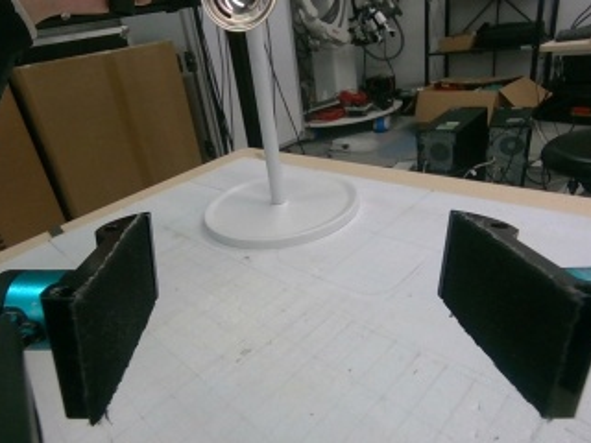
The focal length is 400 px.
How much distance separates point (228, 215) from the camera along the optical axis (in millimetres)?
536

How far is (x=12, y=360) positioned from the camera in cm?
4.9

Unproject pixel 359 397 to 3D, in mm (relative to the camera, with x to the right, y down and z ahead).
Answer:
(42, 118, 273)

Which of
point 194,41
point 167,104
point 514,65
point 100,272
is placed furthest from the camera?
point 514,65

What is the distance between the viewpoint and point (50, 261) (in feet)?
1.666

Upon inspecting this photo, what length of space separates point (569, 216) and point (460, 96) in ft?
7.696

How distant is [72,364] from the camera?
0.207 ft

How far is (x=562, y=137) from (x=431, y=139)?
0.573 meters

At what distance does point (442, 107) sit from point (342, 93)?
80.6cm

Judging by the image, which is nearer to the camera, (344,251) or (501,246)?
(501,246)

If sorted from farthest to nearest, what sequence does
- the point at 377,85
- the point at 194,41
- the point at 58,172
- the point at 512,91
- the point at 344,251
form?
1. the point at 377,85
2. the point at 512,91
3. the point at 194,41
4. the point at 58,172
5. the point at 344,251

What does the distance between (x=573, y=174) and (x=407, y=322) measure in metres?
1.010

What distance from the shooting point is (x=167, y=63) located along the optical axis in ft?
6.414

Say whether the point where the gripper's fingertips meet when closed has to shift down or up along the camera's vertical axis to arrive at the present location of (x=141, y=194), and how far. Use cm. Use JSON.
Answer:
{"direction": "up", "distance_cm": 5.5}

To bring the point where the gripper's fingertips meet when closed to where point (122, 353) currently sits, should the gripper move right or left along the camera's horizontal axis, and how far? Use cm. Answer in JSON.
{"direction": "left", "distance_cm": 3.2}

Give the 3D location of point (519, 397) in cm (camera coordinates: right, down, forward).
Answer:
(13.8, 10.9, 26.2)

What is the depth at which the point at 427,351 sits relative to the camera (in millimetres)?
303

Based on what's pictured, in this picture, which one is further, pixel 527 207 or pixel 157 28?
pixel 157 28

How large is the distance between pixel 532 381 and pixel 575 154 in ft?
4.133

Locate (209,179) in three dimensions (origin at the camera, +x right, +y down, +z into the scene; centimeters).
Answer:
(-15.3, -7.3, 69.8)

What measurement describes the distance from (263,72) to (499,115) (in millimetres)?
1711

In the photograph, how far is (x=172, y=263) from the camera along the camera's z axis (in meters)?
0.460

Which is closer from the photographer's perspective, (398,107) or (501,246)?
(501,246)

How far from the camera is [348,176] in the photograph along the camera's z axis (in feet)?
2.060

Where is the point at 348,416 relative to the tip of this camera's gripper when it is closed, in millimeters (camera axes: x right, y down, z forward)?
(35, 119, 149)

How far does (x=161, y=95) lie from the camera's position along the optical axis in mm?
1947

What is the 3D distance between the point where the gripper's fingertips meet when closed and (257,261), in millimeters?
334
